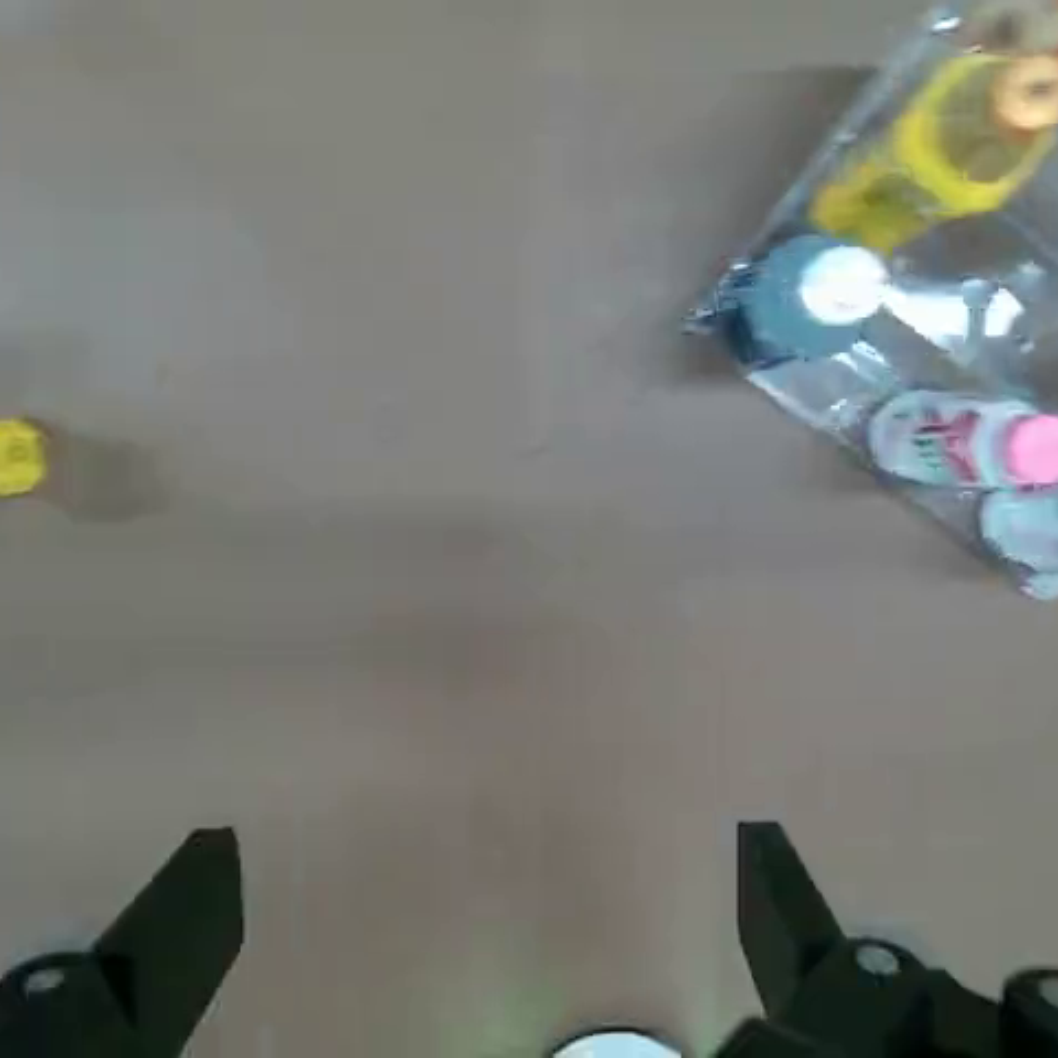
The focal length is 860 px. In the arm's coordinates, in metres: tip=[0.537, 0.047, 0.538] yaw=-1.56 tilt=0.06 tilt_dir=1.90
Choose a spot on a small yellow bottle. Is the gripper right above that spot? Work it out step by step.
Small yellow bottle: at (977, 131)
Going straight down, the gripper lands at: (574, 511)
Gap right in the picture ≈ 0.177 m
Gap up in the picture ≈ 0.193 m
Picture right, in the arm's axes = (cos(yaw), sin(yaw)) = (cos(-1.56), sin(-1.56)) = (0.011, -1.000)
Picture up, in the arm's axes = (-sin(yaw), cos(yaw)) = (1.000, 0.011)
Move = gap right × picture right + gap up × picture up = 0.177 × (0.011, -1.000) + 0.193 × (1.000, 0.011) = (0.195, -0.175) m
Goal = tip + move = (0.537, 0.047) + (0.195, -0.175) = (0.732, -0.128) m
Length of the move = √(0.195² + (-0.175)²) = 0.262 m
Lined up (within 0.02 m)? 0.262 ≥ 0.02, so no
